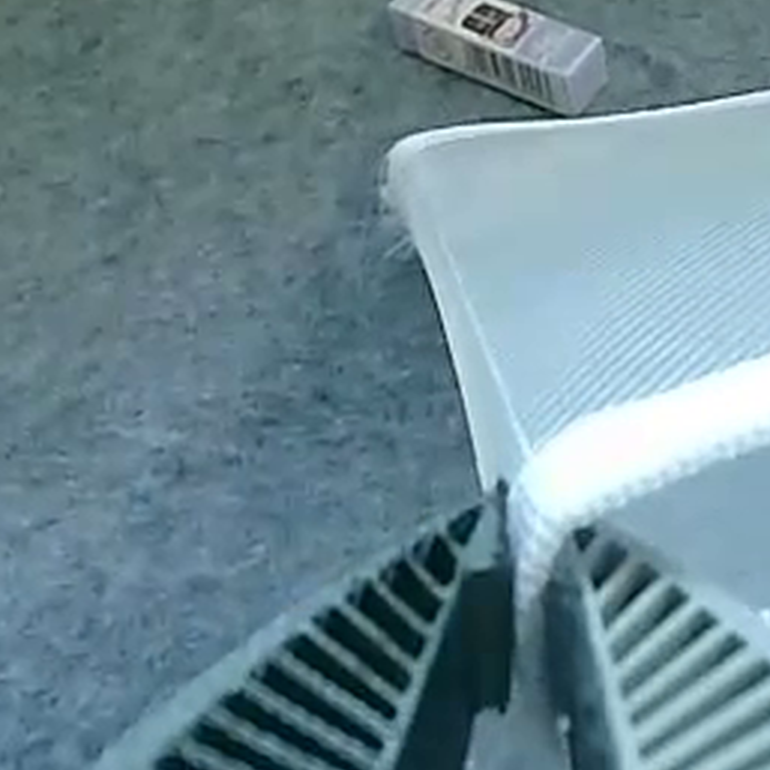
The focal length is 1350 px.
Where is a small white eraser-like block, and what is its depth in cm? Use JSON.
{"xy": [480, 34], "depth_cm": 33.3}
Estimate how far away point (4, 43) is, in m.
0.383
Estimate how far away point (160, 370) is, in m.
0.309
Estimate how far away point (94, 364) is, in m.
0.314
